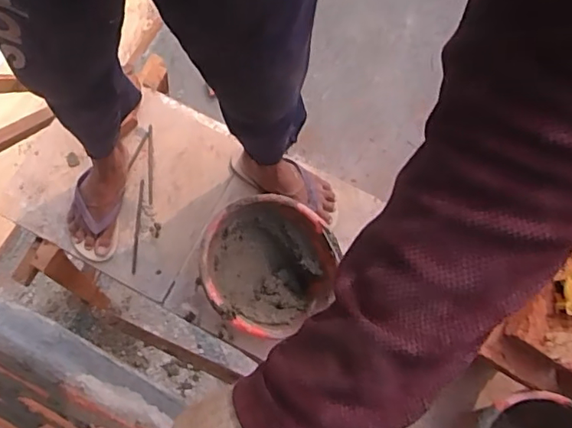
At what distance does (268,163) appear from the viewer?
1.02 meters

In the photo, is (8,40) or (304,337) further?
(8,40)

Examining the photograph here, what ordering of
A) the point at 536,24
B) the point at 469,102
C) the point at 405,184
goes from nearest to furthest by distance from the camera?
the point at 536,24 → the point at 469,102 → the point at 405,184

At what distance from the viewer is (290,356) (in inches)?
10.04

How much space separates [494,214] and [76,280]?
4.716 feet

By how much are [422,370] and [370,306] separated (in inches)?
1.37

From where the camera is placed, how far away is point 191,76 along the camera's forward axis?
8.295 ft

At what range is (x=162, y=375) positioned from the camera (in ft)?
6.93

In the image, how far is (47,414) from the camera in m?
0.59

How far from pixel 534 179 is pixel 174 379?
6.878 ft

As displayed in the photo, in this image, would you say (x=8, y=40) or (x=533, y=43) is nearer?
(x=533, y=43)

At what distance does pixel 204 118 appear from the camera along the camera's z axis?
116.8 cm

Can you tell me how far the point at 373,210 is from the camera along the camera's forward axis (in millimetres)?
1155

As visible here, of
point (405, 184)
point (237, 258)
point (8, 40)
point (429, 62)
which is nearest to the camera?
point (405, 184)

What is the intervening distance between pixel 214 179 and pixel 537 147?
0.96 meters

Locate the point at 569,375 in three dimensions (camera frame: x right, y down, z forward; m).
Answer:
(0.527, 0.307, 1.134)

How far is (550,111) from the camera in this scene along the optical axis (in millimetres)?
206

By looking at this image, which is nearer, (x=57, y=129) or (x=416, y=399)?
(x=416, y=399)

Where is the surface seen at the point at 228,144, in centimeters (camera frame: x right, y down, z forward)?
(-12.9, -14.9, 115.6)

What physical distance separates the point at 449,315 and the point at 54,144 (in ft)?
3.47

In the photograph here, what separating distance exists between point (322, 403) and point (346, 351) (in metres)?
0.03

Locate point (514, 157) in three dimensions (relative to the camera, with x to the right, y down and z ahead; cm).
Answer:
(8.2, -2.1, 21.4)

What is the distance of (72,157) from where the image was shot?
109.2 cm
